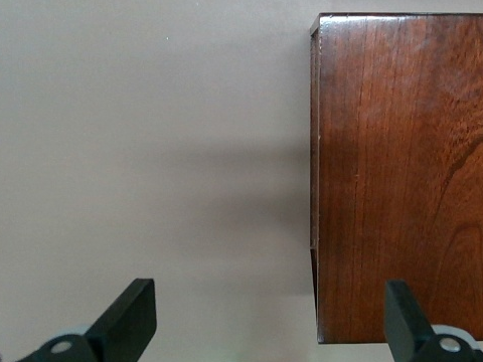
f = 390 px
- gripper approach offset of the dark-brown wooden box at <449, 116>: 21.1 centimetres
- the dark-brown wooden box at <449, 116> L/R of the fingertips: right
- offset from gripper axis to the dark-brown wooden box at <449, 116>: 15.6 centimetres right; 7.2 centimetres up
